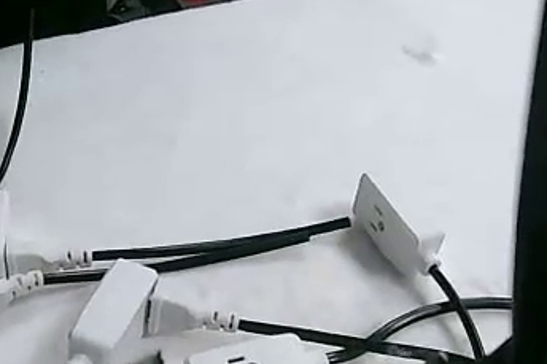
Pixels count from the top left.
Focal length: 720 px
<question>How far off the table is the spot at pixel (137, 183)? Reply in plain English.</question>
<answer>Relative to the table, the height of the spot at pixel (137, 183) is 0.0 centimeters.</answer>
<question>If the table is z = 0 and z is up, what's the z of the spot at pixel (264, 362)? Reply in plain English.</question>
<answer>The spot at pixel (264, 362) is 2.0 centimeters above the table.</answer>
